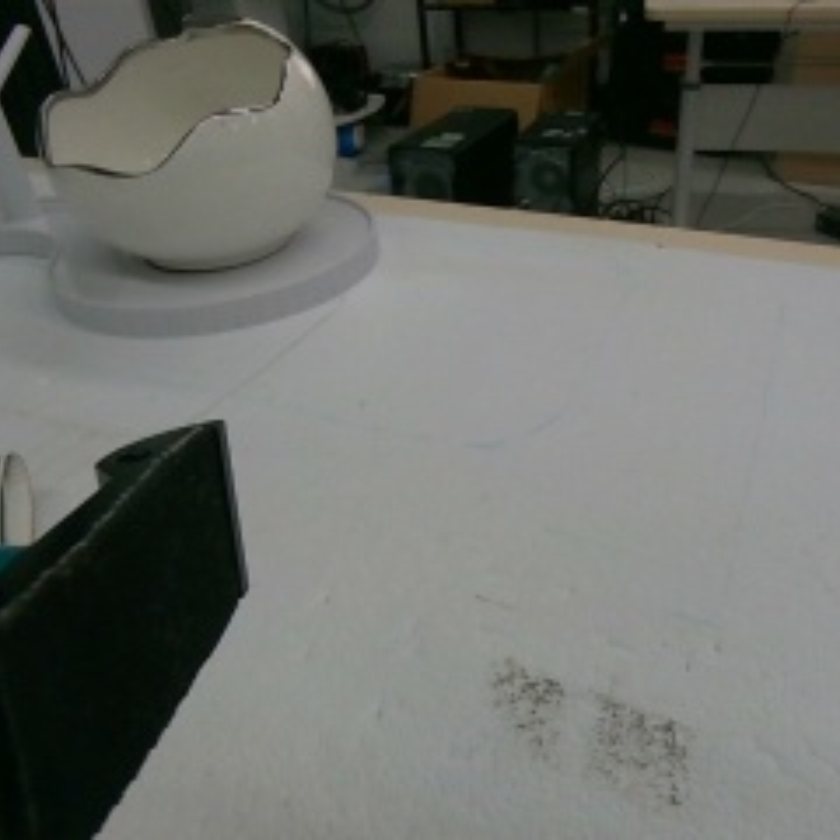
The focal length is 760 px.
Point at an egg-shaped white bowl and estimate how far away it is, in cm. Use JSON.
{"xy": [190, 148], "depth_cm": 31.8}
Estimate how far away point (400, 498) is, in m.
0.250
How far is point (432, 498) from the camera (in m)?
0.249
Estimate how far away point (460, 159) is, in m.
1.650
